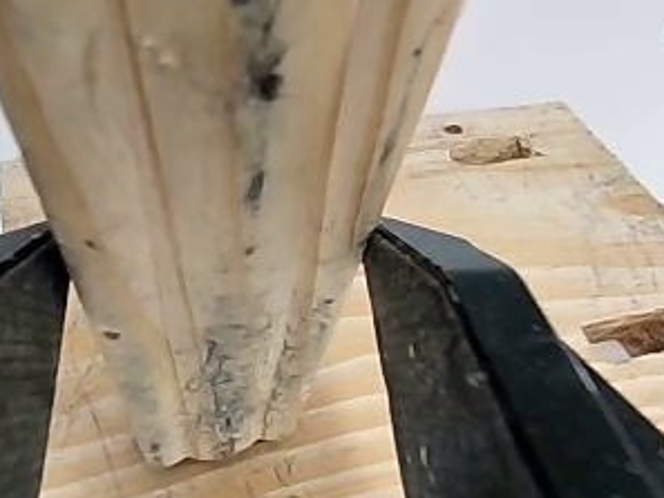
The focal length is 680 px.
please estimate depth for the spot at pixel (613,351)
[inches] 8.3 inches
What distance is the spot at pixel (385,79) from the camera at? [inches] 2.8 inches
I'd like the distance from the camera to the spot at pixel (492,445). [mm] 65 millimeters
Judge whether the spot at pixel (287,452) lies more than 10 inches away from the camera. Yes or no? No
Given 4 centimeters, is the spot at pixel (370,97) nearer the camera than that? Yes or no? No
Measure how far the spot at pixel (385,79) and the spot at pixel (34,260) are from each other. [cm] 4.7 centimeters
